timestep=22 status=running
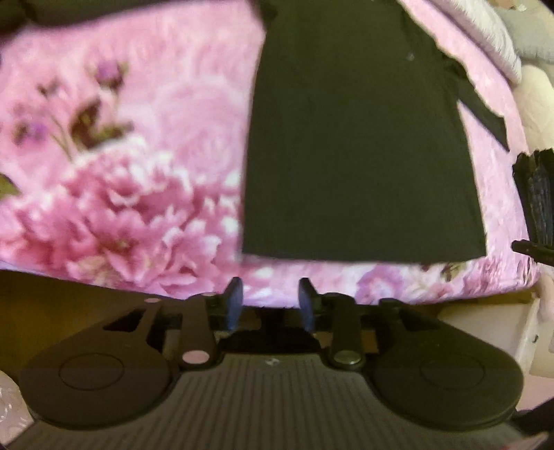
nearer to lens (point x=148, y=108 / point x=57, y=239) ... point x=57, y=239
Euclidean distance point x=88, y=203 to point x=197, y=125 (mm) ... 144
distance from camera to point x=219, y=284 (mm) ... 246
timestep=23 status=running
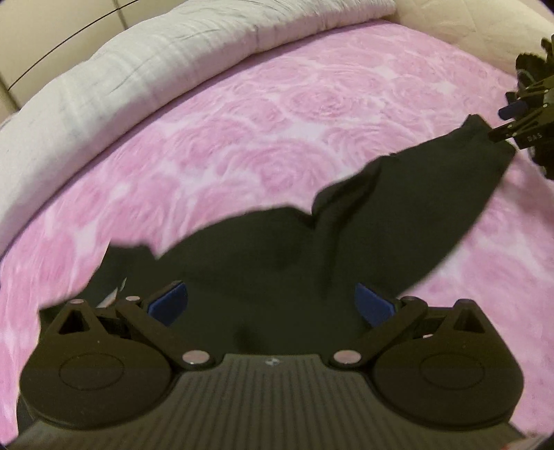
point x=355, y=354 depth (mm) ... 62
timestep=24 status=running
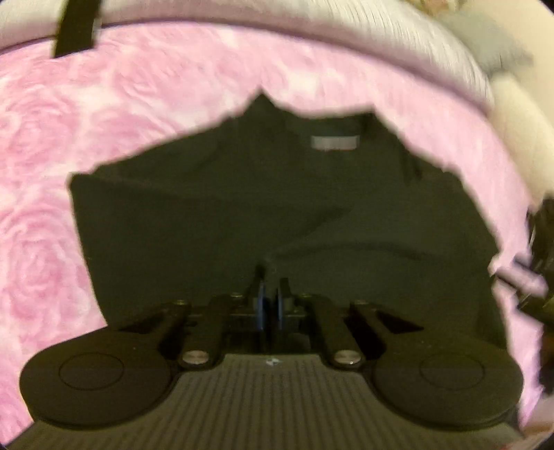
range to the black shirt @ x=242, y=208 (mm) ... 199
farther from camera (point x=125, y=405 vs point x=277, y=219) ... point x=277, y=219
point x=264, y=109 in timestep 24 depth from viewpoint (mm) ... 237
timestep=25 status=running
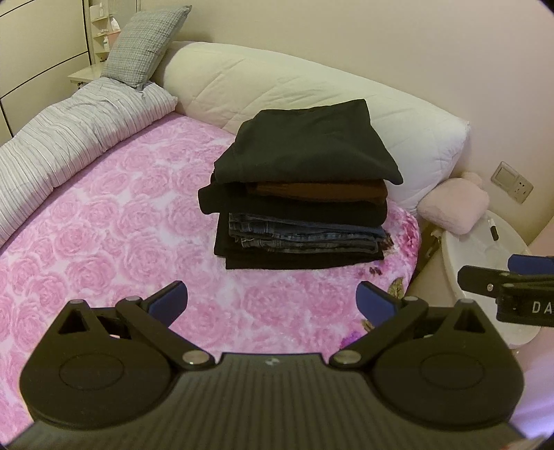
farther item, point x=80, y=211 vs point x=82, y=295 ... point x=80, y=211
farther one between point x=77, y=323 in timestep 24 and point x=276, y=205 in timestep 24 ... point x=276, y=205 in timestep 24
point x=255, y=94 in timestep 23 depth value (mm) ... 422
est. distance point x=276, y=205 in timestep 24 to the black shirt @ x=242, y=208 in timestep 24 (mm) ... 29
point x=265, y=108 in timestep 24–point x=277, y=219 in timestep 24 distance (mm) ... 115
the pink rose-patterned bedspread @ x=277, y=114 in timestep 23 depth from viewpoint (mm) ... 379
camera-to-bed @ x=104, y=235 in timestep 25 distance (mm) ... 552
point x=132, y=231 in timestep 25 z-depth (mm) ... 571
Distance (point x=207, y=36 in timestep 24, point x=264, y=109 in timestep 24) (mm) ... 221
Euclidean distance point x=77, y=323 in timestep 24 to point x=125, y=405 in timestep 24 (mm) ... 143
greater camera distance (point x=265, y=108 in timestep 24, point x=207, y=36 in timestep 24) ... point x=207, y=36 in timestep 24
